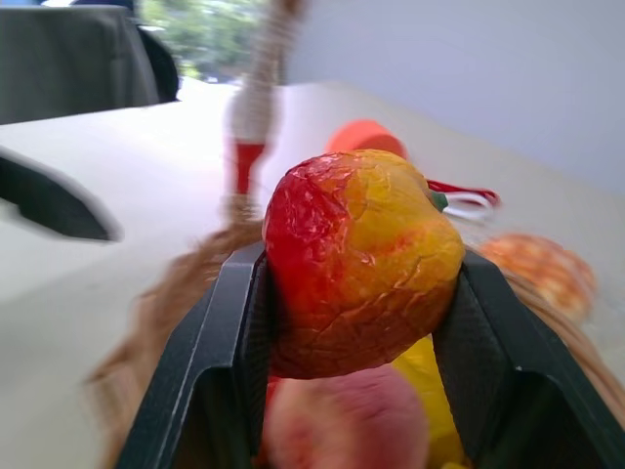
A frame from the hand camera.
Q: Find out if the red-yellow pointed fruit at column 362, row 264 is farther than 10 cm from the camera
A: no
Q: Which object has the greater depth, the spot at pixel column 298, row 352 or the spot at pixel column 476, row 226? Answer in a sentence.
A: Of the two, the spot at pixel column 298, row 352 and the spot at pixel column 476, row 226, the farther is the spot at pixel column 476, row 226.
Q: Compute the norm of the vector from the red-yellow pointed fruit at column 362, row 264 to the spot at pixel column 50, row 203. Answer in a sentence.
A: The red-yellow pointed fruit at column 362, row 264 and the spot at pixel column 50, row 203 sit about 15.5 cm from each other.
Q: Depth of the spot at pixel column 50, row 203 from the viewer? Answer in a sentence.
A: From where the picture was taken, the spot at pixel column 50, row 203 is about 16.5 cm away.
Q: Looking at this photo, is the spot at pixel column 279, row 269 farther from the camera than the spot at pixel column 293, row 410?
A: no
